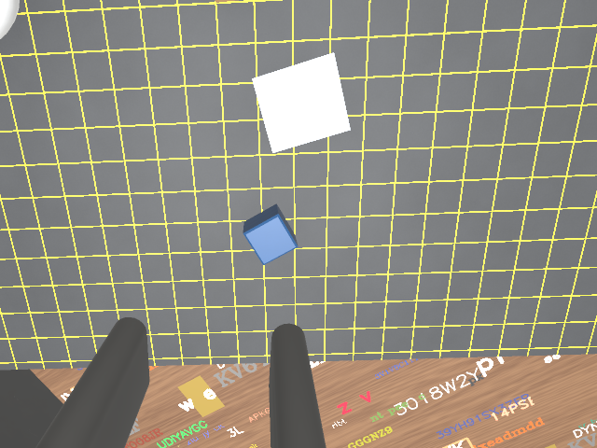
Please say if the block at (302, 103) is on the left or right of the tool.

right

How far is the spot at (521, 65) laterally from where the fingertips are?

right: 162 mm

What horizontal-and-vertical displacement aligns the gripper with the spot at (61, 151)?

left: 112 mm, up: 29 mm

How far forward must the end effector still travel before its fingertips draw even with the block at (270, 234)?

139 mm

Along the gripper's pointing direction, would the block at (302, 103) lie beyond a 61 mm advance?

yes

